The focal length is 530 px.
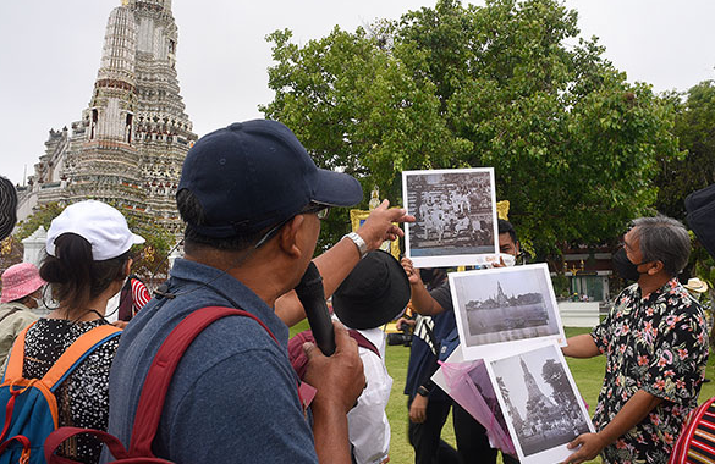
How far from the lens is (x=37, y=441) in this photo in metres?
2.06

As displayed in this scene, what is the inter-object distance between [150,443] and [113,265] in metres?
1.67

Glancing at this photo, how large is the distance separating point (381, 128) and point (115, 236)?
50.9 ft

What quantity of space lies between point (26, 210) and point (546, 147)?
63.3 meters

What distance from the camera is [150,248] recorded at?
104 ft

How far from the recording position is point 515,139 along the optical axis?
15860mm

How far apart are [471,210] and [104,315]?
2273 mm

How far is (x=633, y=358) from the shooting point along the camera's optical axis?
288cm

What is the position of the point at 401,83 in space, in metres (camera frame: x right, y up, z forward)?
(1.42, 4.75, 16.80)

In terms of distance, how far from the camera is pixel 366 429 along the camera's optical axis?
2.13 meters

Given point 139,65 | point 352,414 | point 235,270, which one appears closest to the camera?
point 235,270

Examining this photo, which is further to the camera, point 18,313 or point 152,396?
point 18,313

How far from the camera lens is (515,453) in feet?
10.6

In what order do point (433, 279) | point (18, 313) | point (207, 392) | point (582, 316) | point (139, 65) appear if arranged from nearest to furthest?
point (207, 392)
point (18, 313)
point (433, 279)
point (582, 316)
point (139, 65)

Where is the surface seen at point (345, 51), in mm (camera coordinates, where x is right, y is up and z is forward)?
(-445, 6876, 20127)

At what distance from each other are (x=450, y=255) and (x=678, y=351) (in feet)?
4.52

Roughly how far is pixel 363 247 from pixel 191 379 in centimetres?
131

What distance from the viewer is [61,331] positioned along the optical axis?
7.60ft

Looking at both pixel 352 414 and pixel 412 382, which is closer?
pixel 352 414

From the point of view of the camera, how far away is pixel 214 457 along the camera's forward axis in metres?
1.09

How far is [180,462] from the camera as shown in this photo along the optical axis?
1119 mm

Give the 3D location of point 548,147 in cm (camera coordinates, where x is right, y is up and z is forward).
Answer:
(584, 260, 1596)

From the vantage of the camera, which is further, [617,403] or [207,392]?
[617,403]
